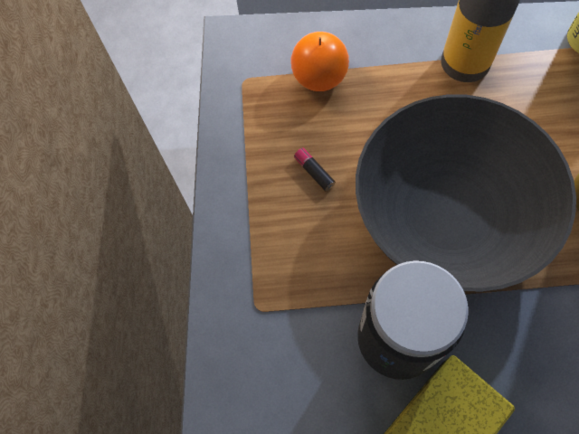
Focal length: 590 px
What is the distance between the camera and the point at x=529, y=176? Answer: 55.8 centimeters.
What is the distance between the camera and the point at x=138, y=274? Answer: 87.7 centimeters.
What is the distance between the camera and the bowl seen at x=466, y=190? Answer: 58.4 centimeters.
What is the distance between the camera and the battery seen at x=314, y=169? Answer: 58.9 centimeters.
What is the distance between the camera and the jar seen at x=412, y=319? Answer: 41.5 centimeters.
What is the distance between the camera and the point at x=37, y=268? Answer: 55.6 centimeters.
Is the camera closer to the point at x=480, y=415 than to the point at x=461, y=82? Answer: Yes.
